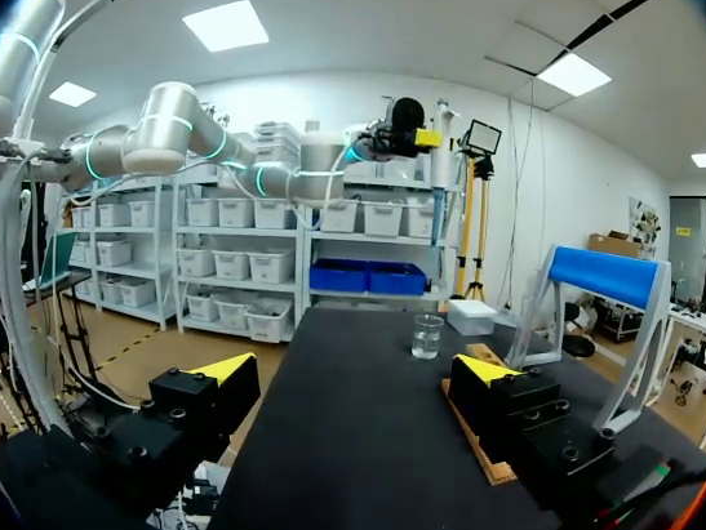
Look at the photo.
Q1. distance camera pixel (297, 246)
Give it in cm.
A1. It's roughly 198.3 cm from the lens.

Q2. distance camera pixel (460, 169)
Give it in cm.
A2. It's roughly 191.0 cm from the lens.

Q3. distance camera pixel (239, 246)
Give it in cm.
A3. It's roughly 245.8 cm from the lens.

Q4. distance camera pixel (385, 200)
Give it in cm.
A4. It's roughly 234.6 cm from the lens.

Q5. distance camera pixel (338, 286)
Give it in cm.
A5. It's roughly 197.7 cm from the lens.

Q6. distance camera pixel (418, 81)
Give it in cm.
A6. It's roughly 226.9 cm from the lens.

